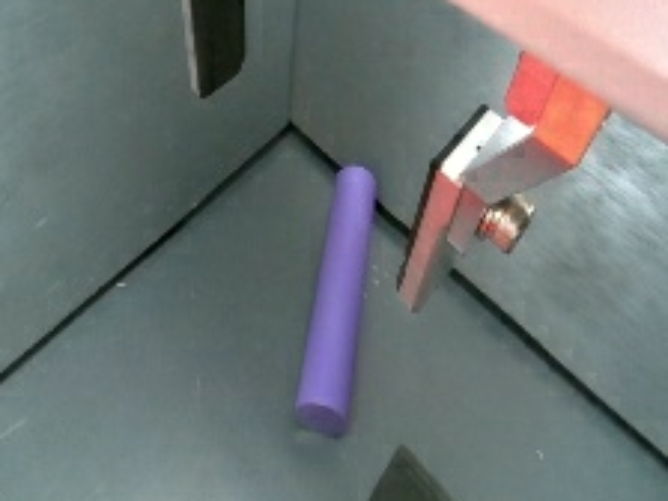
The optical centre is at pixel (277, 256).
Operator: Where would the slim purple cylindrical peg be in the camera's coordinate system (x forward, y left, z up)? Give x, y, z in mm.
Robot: (270, -27, -61)
